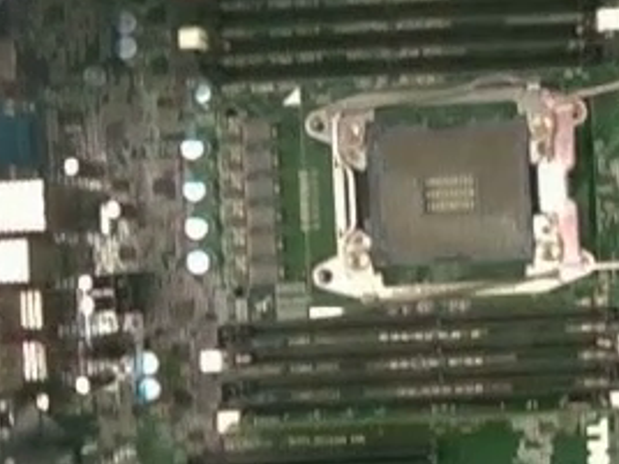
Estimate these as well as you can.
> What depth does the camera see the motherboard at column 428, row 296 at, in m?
It's 0.33 m away.
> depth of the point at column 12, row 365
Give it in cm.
It's roughly 34 cm from the lens.
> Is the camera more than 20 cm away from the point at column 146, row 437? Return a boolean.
True
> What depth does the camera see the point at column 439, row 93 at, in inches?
It's roughly 13 in from the lens.
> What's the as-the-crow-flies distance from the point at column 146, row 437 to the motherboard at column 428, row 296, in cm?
Around 12 cm.
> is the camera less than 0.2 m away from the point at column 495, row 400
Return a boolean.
False
